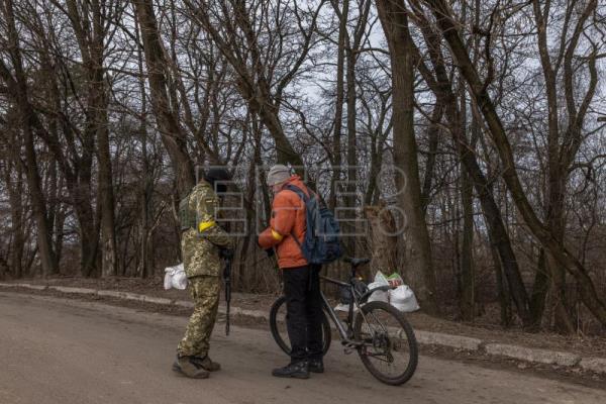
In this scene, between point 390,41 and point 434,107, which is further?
point 434,107

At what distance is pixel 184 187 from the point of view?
507 inches

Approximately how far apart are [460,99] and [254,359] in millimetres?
11504

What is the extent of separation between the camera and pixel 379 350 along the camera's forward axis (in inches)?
213

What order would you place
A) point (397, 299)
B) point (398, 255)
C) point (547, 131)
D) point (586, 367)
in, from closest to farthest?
point (586, 367), point (397, 299), point (398, 255), point (547, 131)

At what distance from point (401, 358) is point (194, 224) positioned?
85.7 inches

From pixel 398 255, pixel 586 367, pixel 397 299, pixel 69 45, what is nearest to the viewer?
pixel 586 367

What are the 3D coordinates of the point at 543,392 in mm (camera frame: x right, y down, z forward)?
(2039, 1612, 5156)

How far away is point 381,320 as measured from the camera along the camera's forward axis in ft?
17.7

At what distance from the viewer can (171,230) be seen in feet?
97.5

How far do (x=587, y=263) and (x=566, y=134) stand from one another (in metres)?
4.57

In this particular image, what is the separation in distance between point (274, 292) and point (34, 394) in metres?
8.25

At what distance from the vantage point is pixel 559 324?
13.4 m

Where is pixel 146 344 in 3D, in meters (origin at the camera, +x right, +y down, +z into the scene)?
(-1.77, 1.62, 6.89)

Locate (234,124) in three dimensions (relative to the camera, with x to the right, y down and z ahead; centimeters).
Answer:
(-143, -162, 1277)

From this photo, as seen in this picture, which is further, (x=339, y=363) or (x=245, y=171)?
(x=245, y=171)

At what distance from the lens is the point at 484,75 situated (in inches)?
415

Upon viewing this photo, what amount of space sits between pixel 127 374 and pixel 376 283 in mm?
4041

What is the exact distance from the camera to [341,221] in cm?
1638

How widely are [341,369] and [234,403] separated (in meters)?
1.55

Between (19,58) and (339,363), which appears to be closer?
(339,363)

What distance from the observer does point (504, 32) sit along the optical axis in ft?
29.0

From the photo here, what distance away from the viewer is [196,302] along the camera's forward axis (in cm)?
544
